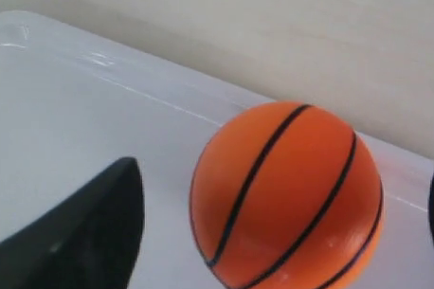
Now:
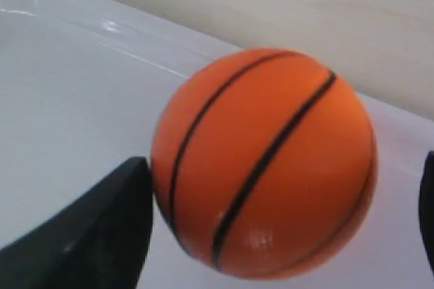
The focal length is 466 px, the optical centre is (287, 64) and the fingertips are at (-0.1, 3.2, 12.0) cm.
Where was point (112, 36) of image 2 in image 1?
[103, 69]
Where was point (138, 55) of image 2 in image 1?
[127, 85]
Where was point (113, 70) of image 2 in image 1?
[103, 98]
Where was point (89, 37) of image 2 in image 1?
[82, 69]
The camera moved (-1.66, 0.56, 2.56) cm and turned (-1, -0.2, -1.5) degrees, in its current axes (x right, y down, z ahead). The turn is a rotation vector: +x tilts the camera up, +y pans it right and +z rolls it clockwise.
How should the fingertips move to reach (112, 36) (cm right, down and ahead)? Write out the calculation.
Match in image 1: (103, 69)
Lens distortion: too large to triangulate
Depth ≈ 18.1 cm
Right of the camera = (x - centre x) * depth / focal length = (112 - 287) * 18.1 / 466 = -6.8 cm
Down from the camera = (y - centre y) * depth / focal length = (36 - 64) * 18.1 / 466 = -1.1 cm
Offset = (right, down, depth) - fingertips = (-6.8, -1.1, 18.1) - (-0.1, 3.2, 12.0) = (-6.7, -4.3, 6.1) cm
Between the fingers? no
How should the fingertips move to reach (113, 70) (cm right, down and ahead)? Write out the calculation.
Match in image 1: (103, 98)
Lens distortion: small, but the point shifts too little to triangulate reliably
Depth ≈ 17.7 cm
Right of the camera = (x - centre x) * depth / focal length = (113 - 287) * 17.7 / 466 = -6.6 cm
Down from the camera = (y - centre y) * depth / focal length = (70 - 64) * 17.7 / 466 = 0.2 cm
Offset = (right, down, depth) - fingertips = (-6.6, 0.2, 17.7) - (-0.1, 3.2, 12.0) = (-6.5, -3.0, 5.7) cm
Between the fingers? no
